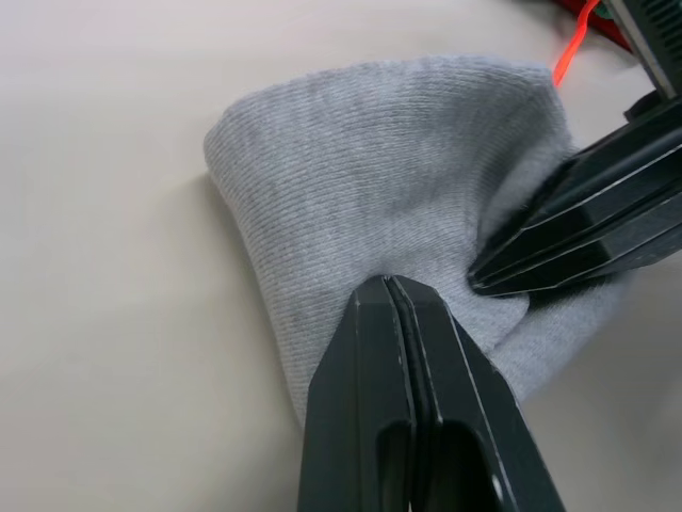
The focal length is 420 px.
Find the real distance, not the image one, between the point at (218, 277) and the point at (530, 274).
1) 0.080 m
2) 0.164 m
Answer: 1)
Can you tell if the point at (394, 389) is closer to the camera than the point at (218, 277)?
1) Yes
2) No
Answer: 1)
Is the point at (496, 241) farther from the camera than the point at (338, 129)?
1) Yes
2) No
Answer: 1)
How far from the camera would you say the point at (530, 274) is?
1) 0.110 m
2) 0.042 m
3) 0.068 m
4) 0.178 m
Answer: 1)
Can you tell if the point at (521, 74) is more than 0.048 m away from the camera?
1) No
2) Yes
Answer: 2)
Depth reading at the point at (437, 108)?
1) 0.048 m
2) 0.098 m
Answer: 2)
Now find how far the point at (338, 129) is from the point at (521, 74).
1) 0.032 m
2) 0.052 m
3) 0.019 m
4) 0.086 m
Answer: 2)
